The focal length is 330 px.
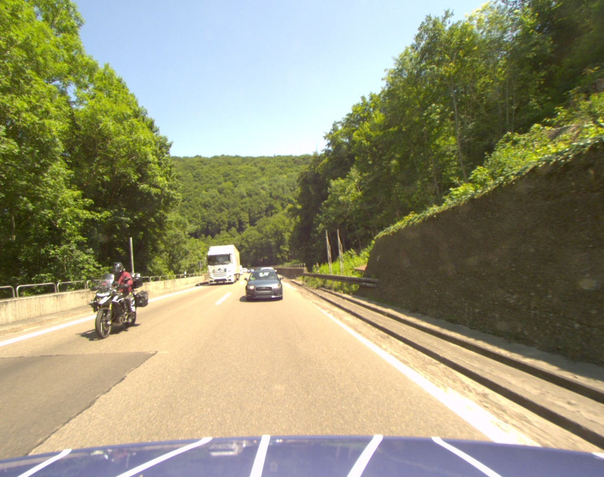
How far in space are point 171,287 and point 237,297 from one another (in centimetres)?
1100

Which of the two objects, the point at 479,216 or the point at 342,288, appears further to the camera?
the point at 342,288

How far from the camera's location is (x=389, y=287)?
1073 cm

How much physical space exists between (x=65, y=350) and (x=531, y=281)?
8.94m

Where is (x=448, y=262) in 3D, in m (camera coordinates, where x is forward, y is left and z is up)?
(7.93, -3.25, -0.58)

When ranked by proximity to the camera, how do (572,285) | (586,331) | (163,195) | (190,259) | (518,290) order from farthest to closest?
(190,259)
(163,195)
(518,290)
(572,285)
(586,331)

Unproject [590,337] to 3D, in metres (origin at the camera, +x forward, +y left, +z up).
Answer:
(4.33, -3.43, -1.22)

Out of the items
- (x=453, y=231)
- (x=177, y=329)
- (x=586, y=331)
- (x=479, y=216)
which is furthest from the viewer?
(x=177, y=329)

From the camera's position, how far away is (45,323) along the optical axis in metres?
9.40

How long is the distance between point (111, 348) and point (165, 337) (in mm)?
1304

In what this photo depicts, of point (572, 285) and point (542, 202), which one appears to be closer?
point (572, 285)

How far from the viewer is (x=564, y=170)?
18.5 ft

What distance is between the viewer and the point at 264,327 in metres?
8.92

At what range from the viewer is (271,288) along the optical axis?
15354mm

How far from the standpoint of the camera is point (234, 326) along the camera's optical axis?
897 cm

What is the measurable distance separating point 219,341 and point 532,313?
5.79 metres

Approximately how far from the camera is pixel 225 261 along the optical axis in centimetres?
3412

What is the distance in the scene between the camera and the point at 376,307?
1094 cm

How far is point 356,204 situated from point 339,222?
12.5 metres

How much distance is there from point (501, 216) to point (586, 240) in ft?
6.44

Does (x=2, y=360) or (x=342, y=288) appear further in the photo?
(x=342, y=288)

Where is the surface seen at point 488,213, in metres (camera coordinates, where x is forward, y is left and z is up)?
(7.09, -3.61, 0.45)

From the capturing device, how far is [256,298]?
46.7ft
